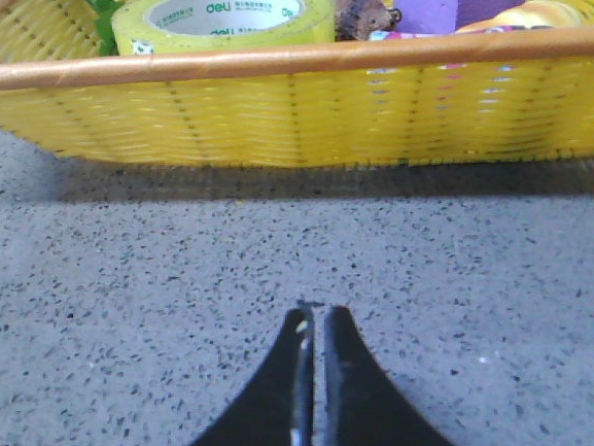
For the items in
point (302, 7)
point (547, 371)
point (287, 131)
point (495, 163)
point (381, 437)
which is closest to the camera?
point (381, 437)

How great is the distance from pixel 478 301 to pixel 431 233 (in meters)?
0.04

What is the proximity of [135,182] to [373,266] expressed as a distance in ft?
0.41

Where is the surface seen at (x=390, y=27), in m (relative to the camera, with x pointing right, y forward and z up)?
(0.058, 0.311, 0.122)

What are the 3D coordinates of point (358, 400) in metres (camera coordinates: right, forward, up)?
(0.009, 0.077, -0.027)

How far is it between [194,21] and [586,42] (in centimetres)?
21.0

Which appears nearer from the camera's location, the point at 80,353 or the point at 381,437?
the point at 381,437

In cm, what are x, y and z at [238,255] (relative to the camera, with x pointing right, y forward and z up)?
(-2.3, 19.9, -1.3)

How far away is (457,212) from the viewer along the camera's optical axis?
0.21 m

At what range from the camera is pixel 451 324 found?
0.17 m

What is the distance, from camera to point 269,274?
190mm

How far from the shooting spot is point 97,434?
14.7 centimetres

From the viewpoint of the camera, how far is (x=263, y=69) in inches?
6.70

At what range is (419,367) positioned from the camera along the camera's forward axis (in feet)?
0.51

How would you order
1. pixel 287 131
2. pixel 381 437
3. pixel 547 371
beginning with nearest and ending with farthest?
1. pixel 381 437
2. pixel 547 371
3. pixel 287 131

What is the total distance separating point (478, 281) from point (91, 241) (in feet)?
0.50

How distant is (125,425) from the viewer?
0.15 metres

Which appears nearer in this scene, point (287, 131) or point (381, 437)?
point (381, 437)

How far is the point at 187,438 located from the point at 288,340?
0.07 meters

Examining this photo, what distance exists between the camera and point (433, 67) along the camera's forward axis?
0.17m

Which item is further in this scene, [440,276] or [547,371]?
[440,276]

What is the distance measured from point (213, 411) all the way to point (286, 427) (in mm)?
86

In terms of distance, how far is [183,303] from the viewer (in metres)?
0.18
